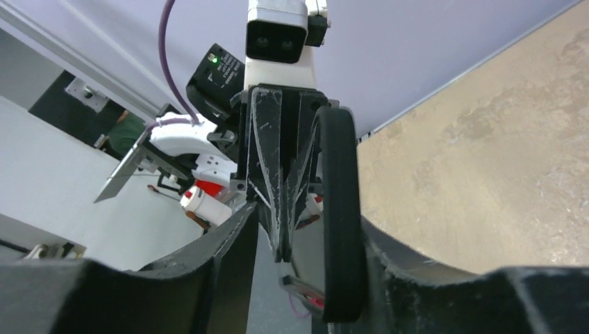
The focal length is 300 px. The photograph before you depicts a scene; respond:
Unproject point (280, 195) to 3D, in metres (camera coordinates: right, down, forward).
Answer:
(-0.013, 0.016, 0.207)

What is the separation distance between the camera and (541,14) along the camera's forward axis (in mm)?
605

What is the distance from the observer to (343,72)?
2.383ft

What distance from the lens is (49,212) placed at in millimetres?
2202

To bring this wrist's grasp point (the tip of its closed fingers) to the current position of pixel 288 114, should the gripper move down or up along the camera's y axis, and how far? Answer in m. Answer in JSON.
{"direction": "up", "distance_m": 0.069}

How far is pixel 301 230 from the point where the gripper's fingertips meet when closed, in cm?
6.2

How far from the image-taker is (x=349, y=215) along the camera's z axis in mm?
91

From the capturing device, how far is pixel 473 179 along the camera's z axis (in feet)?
1.655

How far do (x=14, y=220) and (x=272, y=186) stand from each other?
2701mm

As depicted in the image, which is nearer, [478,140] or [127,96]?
[478,140]

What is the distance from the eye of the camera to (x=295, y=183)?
211 millimetres

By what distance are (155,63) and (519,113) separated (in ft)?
2.728

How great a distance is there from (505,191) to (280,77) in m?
0.409

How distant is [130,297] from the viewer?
0.148 feet

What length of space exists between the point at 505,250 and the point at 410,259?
423mm

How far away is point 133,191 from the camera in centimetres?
271.4

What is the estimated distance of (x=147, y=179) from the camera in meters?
2.851

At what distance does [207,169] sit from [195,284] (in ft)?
1.757

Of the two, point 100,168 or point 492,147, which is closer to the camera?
point 492,147

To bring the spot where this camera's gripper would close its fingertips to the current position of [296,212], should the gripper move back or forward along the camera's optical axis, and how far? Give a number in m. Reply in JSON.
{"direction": "forward", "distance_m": 0.056}

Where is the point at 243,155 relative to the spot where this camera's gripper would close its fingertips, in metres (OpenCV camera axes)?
(-0.046, -0.039, 0.109)

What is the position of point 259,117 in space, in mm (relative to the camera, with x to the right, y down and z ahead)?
(-30, -39, 220)

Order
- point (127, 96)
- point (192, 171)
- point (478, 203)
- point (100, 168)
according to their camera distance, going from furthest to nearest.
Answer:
point (100, 168), point (127, 96), point (192, 171), point (478, 203)

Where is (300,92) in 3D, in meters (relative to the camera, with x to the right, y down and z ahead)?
(0.000, -0.060, 0.229)

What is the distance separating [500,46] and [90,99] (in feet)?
4.164

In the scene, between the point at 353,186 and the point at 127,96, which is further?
the point at 127,96

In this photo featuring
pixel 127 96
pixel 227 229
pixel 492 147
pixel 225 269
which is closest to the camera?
pixel 225 269
